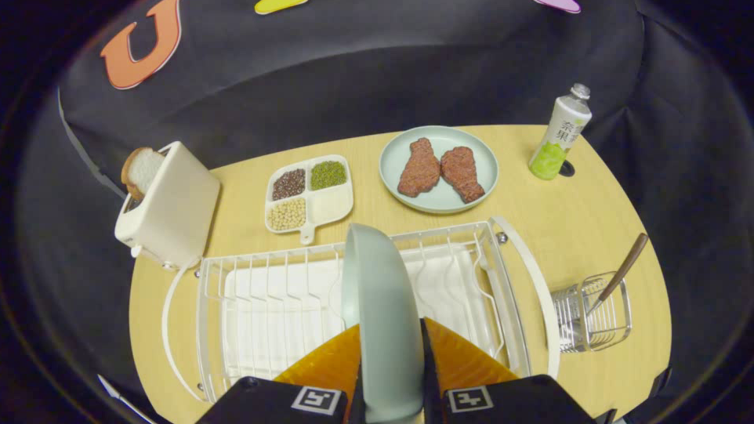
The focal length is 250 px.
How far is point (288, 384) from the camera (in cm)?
6.5
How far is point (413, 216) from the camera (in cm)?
39.4
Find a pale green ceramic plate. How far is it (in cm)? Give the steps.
Position in the image: (440, 200)
Endpoints: (379, 169), (498, 169)
Span in the image = 498 − 379 = 119 px
Real span ≈ 21.2 cm
Distance from the camera = focal length × real span / span in the image = 250 × 21.2 / 119 = 44.5 cm
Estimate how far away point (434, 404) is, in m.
0.062
